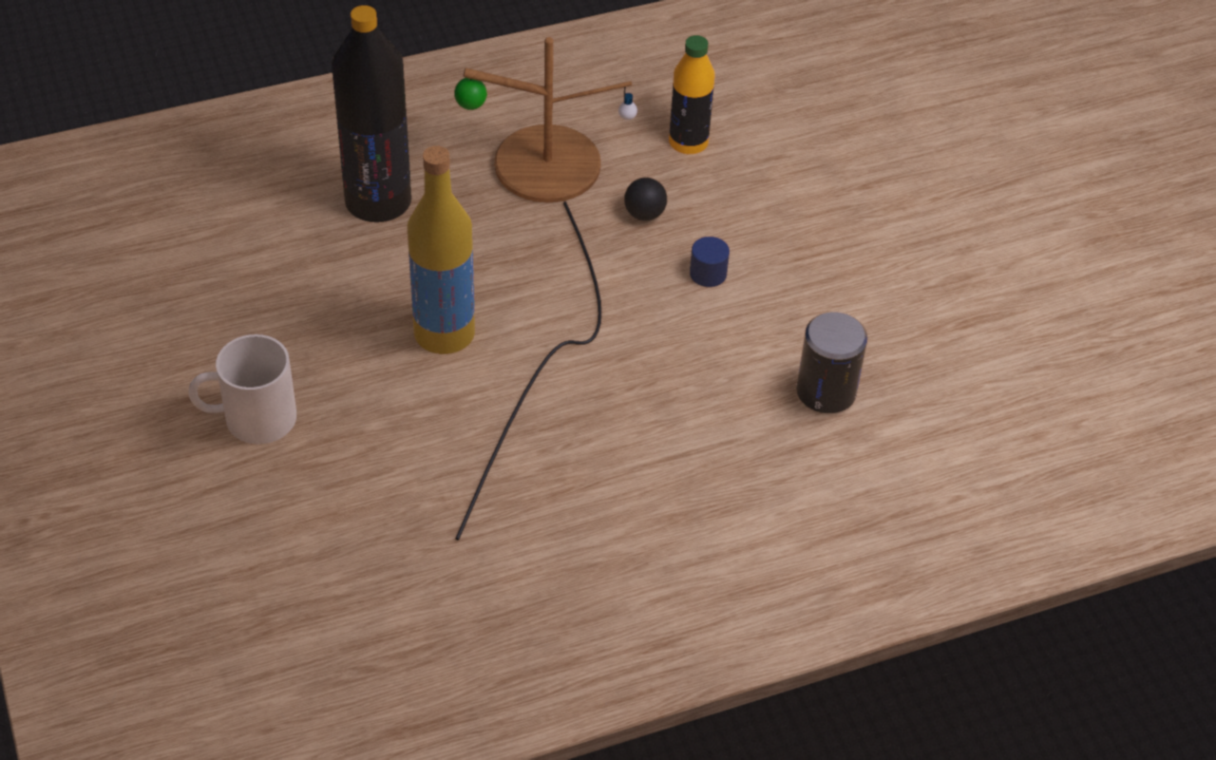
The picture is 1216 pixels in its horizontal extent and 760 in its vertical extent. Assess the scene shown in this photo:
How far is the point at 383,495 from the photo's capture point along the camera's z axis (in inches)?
92.57

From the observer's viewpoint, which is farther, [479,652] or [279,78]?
[279,78]

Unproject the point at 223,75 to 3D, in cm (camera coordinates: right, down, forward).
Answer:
(-76.2, -60.4, 402.1)

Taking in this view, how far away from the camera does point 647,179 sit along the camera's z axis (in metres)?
2.622

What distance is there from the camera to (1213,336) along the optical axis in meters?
2.550

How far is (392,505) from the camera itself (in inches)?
92.20

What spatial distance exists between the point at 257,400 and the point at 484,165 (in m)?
0.541

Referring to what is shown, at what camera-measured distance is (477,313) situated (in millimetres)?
2537

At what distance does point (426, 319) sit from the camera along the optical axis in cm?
245.0

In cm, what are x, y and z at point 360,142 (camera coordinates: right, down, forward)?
(-30.8, -29.5, 252.6)

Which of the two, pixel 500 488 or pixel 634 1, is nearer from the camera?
pixel 500 488

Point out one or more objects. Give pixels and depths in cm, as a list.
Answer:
- bottle (441, 262): 236.6 cm
- cylinder (709, 261): 254.3 cm

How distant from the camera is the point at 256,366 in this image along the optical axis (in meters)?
2.409

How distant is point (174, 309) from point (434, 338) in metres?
0.336

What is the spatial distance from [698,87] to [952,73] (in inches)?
16.80

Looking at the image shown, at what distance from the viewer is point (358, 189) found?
102.08 inches

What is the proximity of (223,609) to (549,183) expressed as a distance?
751 mm
